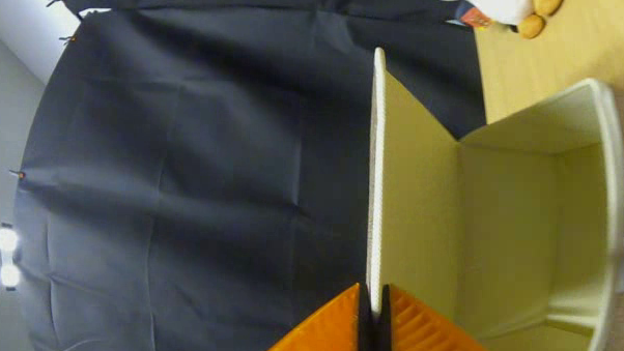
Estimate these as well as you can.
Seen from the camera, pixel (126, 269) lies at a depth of 81.6cm.
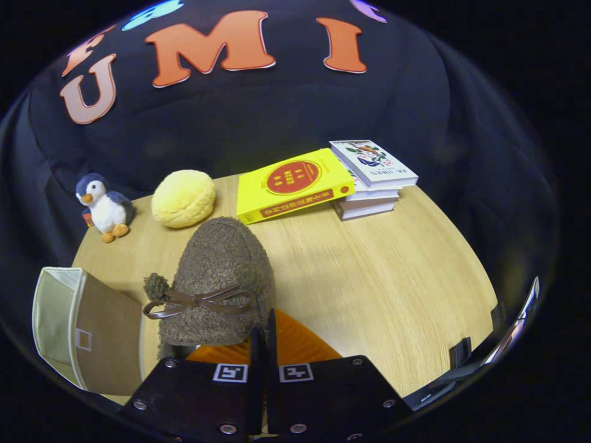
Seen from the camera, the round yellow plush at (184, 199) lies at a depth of 39.6cm.
